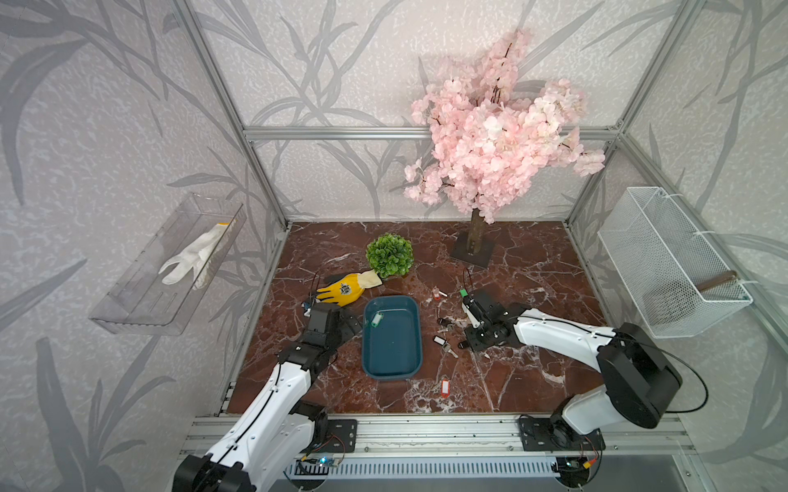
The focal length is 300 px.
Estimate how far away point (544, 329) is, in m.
0.568
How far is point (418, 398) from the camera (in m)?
0.811
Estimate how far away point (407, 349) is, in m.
0.882
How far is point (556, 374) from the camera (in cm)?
85.5
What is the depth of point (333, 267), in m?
1.091
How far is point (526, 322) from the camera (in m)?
0.606
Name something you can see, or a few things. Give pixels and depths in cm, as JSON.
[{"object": "green artificial potted plant", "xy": [390, 254], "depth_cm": 95.3}]
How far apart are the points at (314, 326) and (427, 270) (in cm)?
51.9
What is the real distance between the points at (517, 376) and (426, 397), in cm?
26.3
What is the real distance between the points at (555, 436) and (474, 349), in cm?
24.9
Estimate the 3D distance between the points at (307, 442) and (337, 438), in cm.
13.5
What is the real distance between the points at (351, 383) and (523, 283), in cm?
64.7
